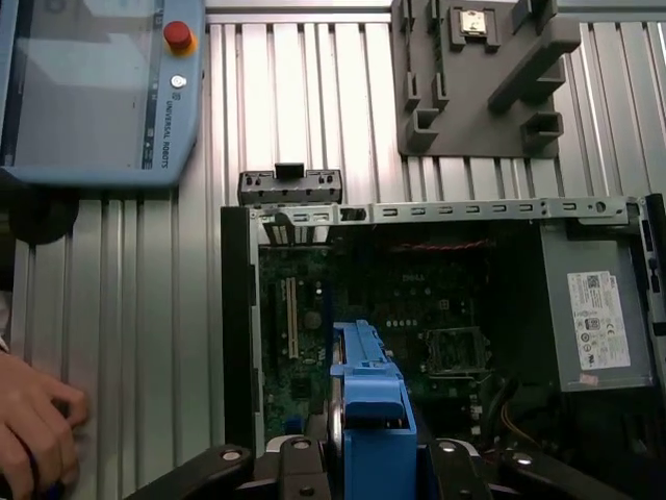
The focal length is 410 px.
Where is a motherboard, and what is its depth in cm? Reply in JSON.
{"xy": [417, 296], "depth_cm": 46.9}
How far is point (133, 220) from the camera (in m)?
0.476
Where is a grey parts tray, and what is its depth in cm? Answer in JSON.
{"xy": [480, 68], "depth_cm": 52.7}
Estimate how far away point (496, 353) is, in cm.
42.8
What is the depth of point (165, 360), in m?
0.455
